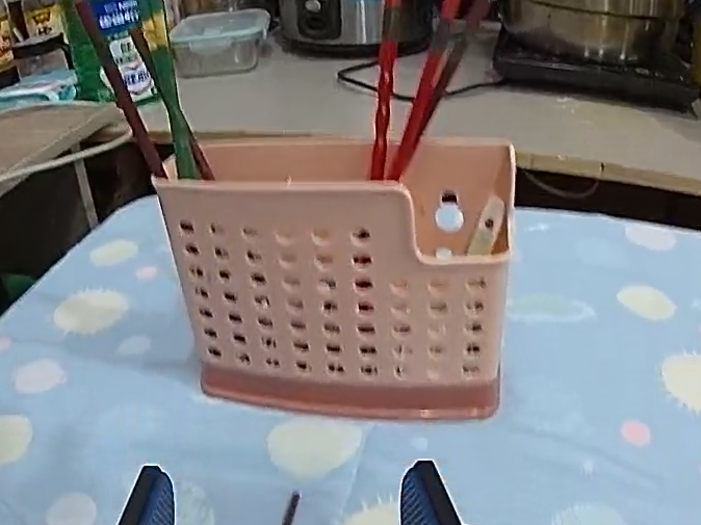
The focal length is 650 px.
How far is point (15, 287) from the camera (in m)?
0.867
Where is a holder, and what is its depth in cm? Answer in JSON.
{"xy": [331, 286], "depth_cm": 33.4}
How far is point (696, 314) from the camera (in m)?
0.414
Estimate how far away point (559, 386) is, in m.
0.374
